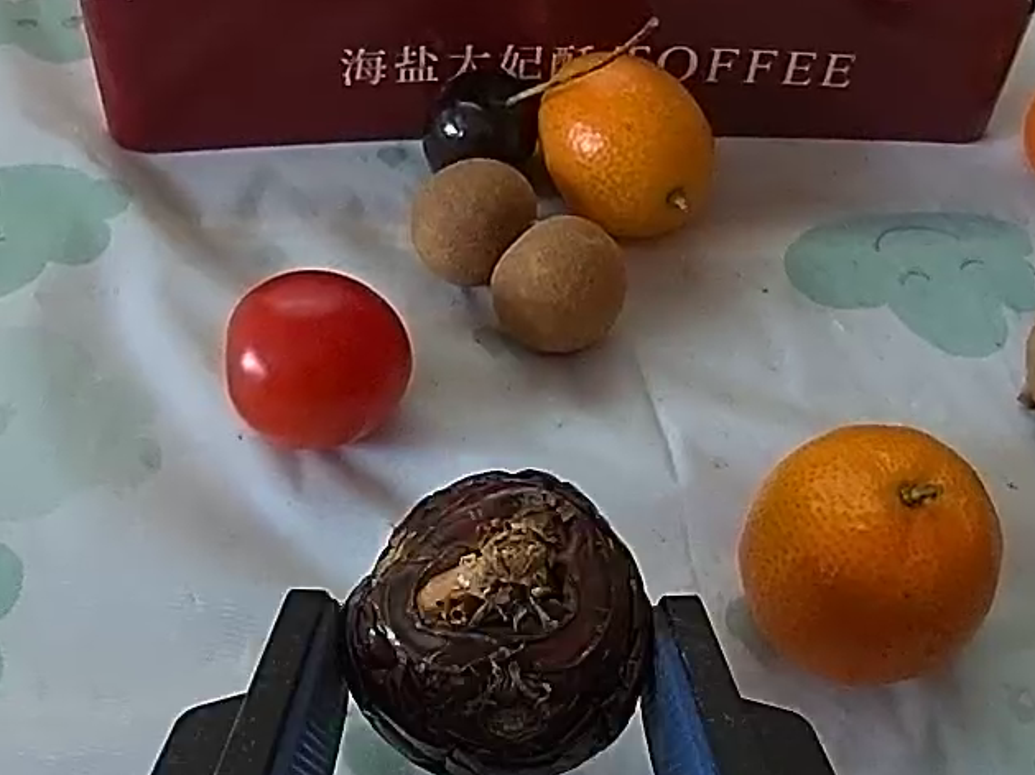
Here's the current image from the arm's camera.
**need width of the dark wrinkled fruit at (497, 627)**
about 3.5 cm

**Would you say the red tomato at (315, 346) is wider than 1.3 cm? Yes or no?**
yes

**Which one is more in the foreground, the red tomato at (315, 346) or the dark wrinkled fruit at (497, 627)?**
the dark wrinkled fruit

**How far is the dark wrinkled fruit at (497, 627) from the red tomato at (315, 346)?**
about 6.9 cm

